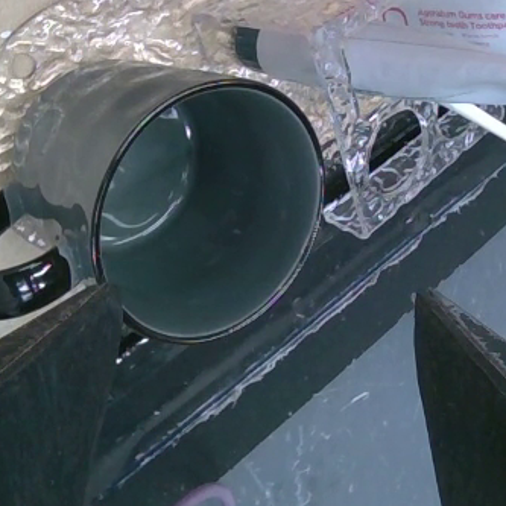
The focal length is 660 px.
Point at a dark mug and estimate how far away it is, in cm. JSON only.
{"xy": [167, 158], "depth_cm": 28.3}
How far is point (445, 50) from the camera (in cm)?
20.7
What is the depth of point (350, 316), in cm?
40.4
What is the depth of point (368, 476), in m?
0.464
